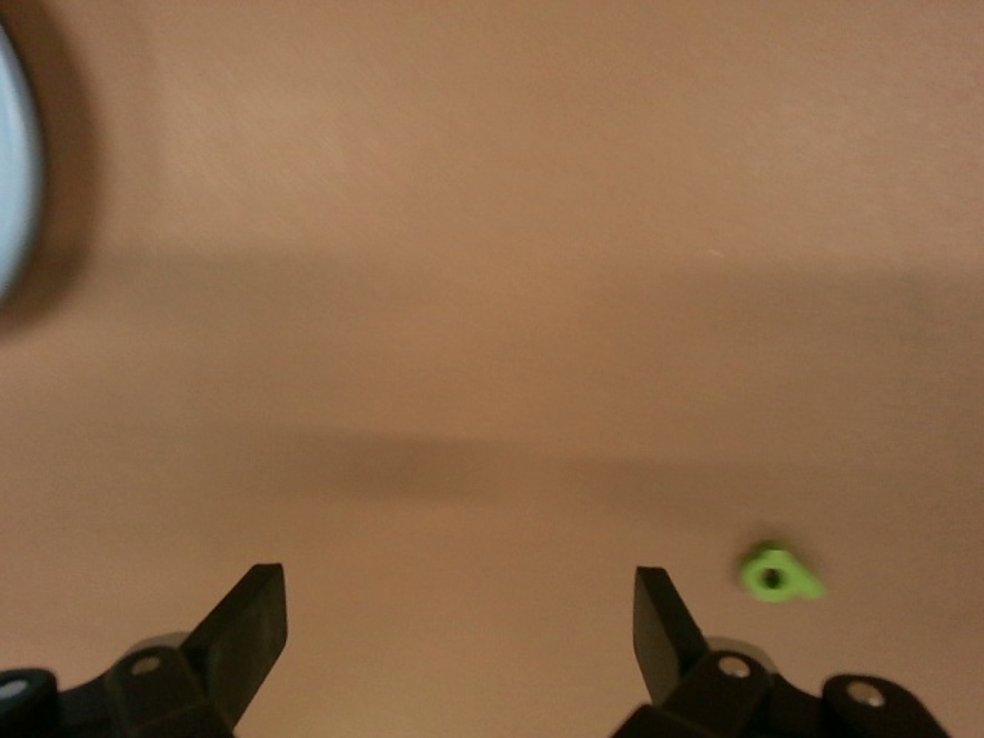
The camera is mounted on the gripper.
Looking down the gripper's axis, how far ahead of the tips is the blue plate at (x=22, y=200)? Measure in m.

0.087 meters

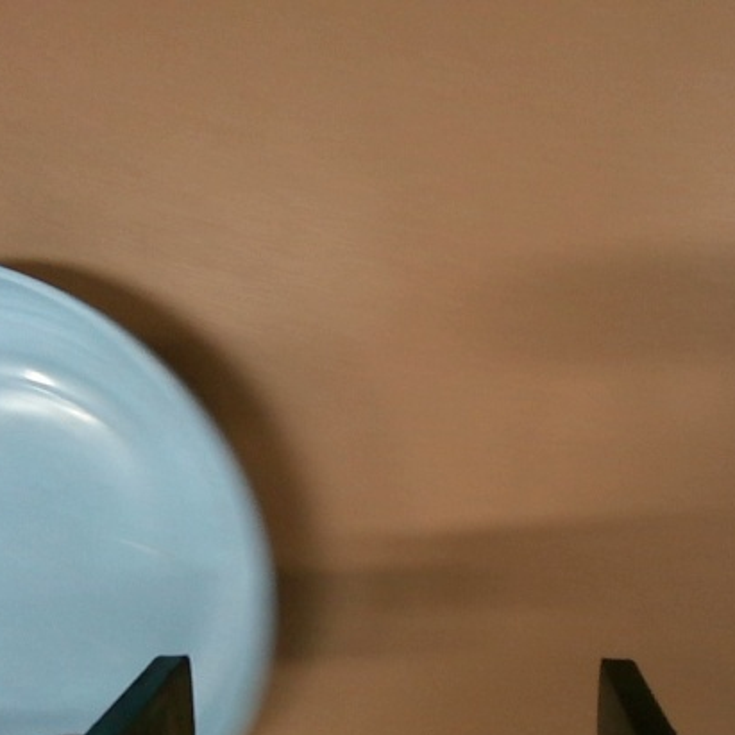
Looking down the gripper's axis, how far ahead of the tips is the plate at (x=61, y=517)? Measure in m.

0.071 meters

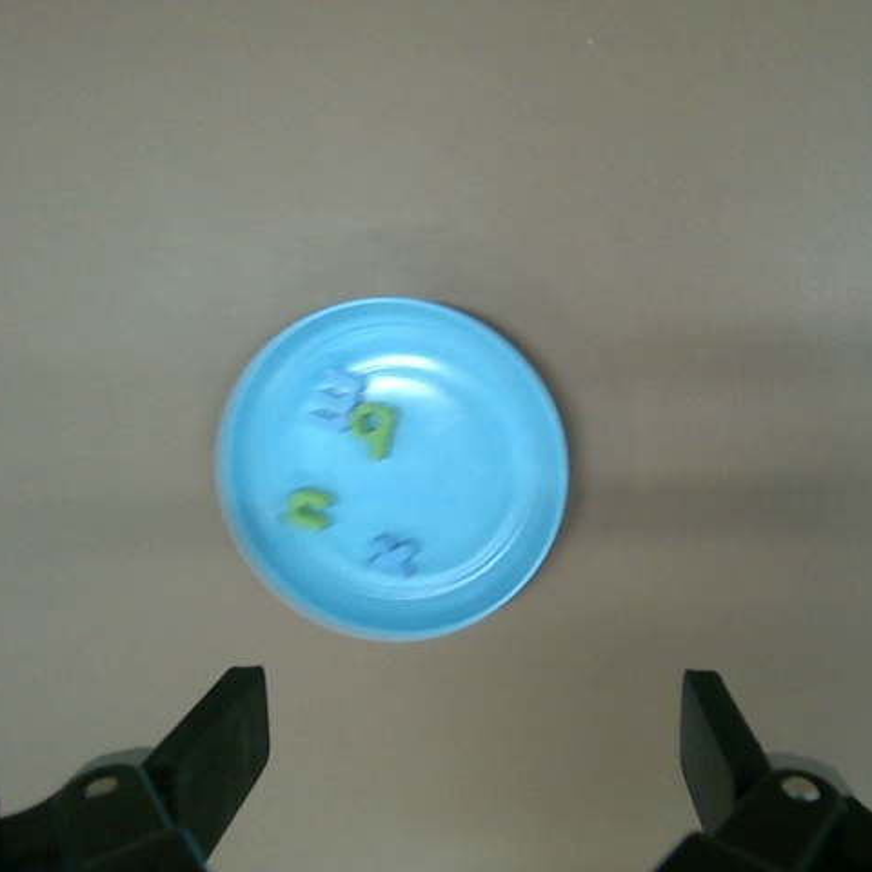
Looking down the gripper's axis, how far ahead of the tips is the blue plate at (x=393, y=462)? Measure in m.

0.263 meters

